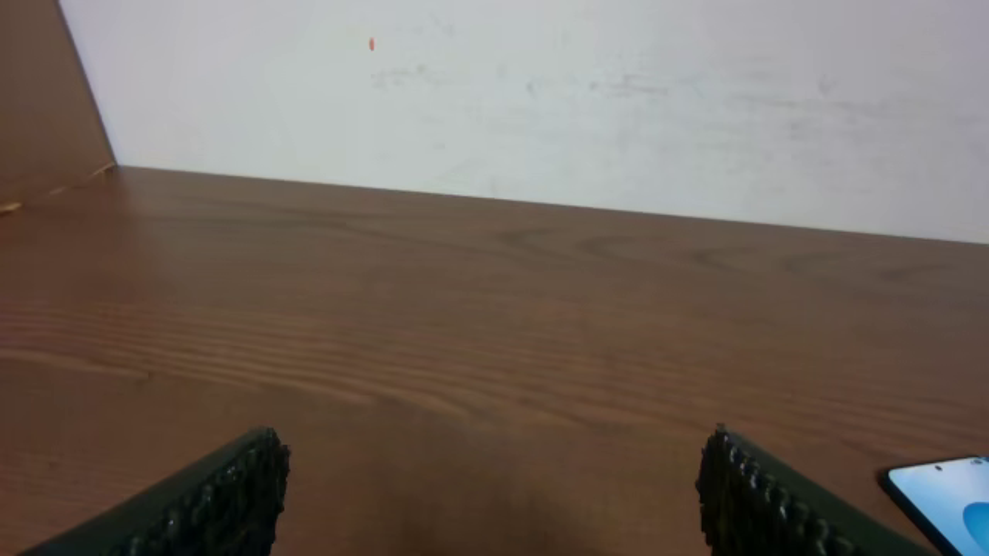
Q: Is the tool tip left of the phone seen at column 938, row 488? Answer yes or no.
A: Yes
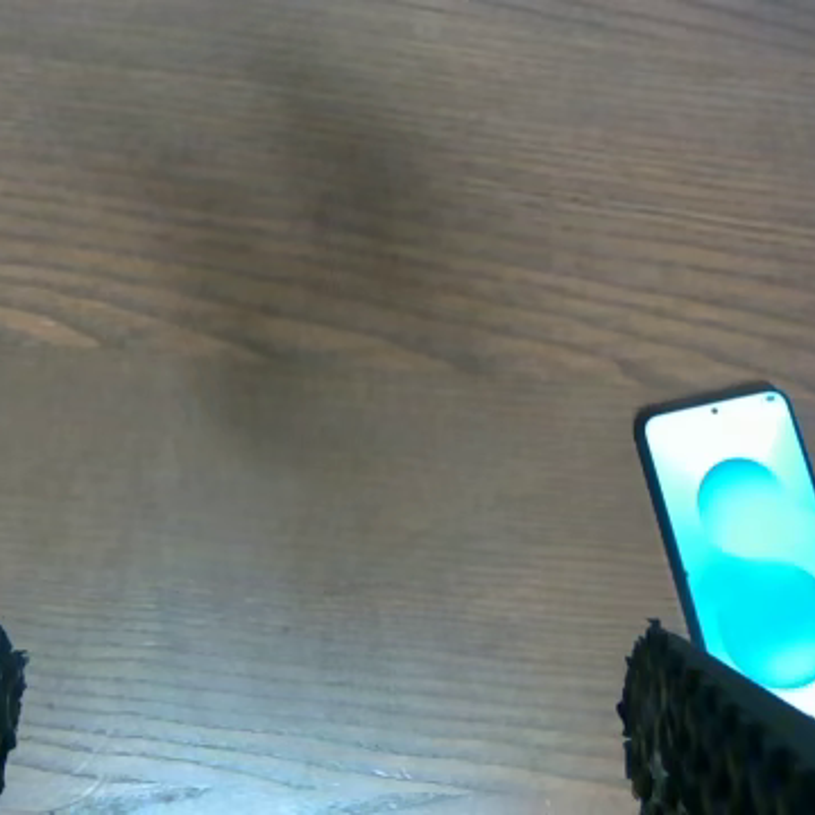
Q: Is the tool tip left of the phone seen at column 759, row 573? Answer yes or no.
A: Yes
